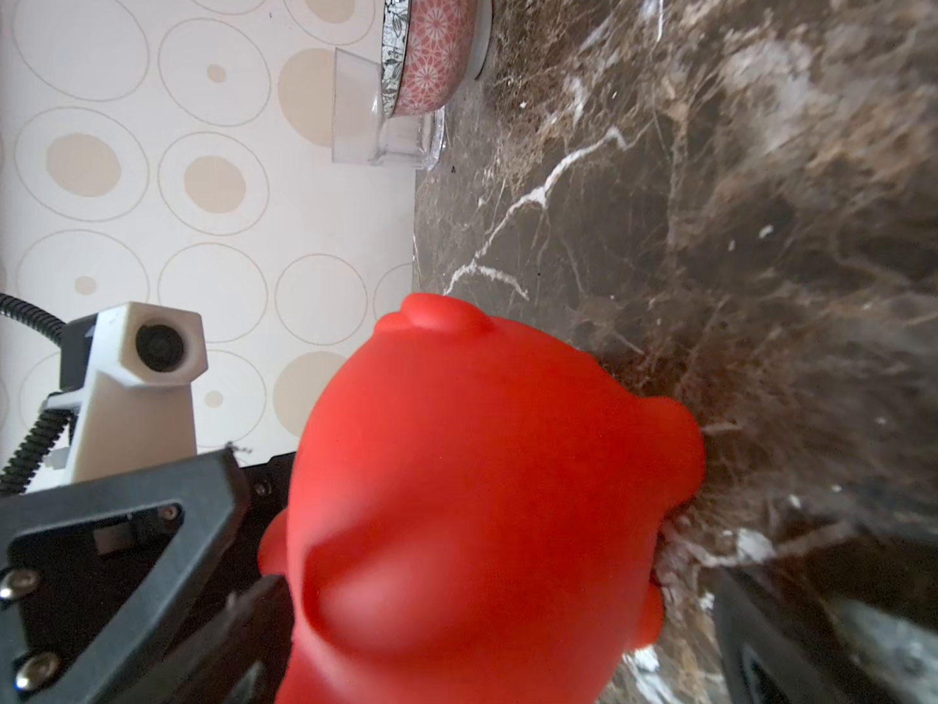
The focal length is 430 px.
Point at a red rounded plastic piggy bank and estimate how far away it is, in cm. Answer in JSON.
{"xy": [439, 425], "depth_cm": 9.3}
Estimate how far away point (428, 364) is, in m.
0.102
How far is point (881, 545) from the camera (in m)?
0.080
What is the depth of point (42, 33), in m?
0.418
